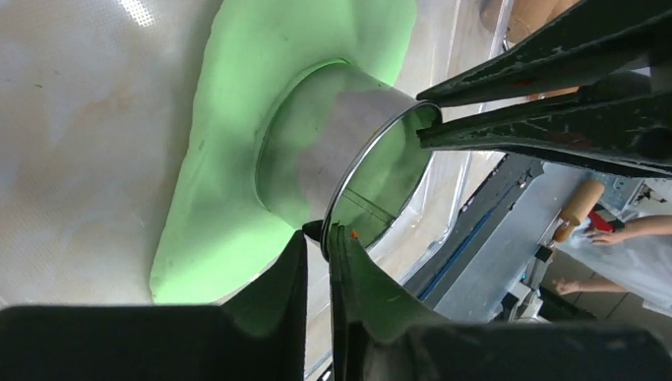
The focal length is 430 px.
What distance separates the point at (x=244, y=269) from the camera? It's 17.6 cm away.
What distance separates the point at (x=443, y=158) from the camera? It's 29.1 cm away.
What distance separates the point at (x=464, y=165) from the camera? It's 32.7 cm away.
What distance separates the point at (x=37, y=124) from the camera? It's 9.6 cm away.
What distance separates the point at (x=317, y=363) from the camera? It's 30.8 cm away.
What distance separates the point at (x=474, y=87) from the camera? It's 13.7 cm away.
